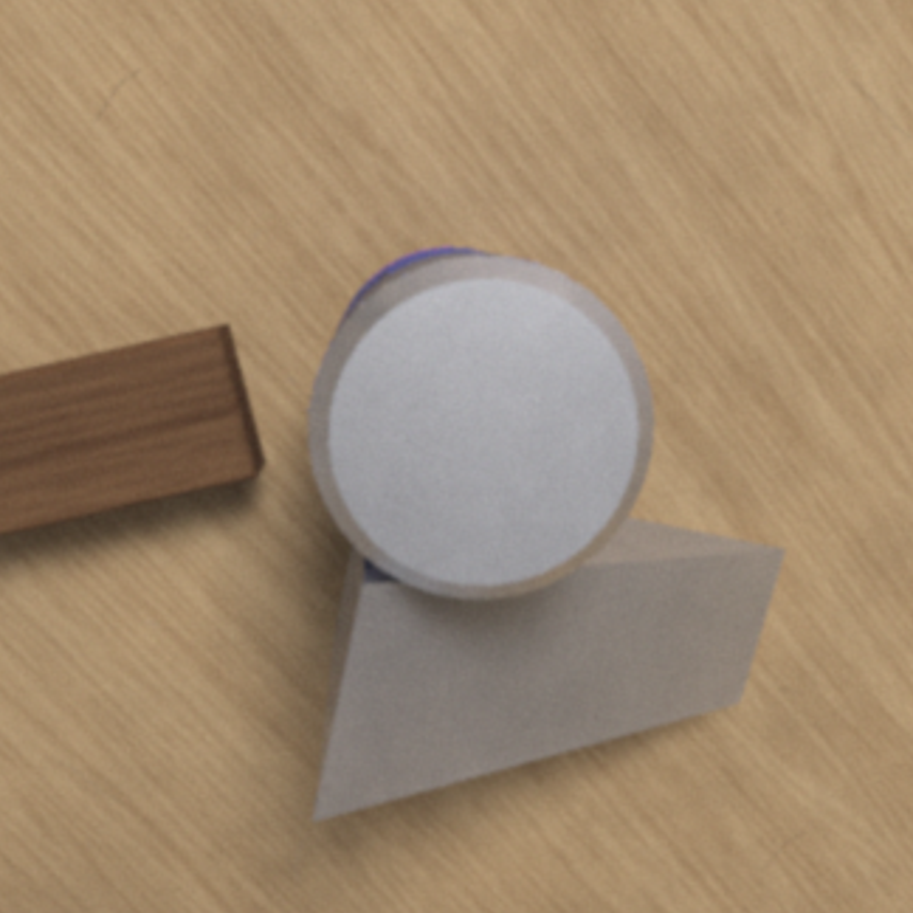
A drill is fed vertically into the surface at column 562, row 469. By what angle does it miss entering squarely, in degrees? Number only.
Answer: 0
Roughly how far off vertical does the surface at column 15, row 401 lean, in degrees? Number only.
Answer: 90
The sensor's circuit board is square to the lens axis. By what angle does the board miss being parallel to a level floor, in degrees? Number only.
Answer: 12
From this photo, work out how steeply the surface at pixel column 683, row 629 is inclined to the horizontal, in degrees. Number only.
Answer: 42
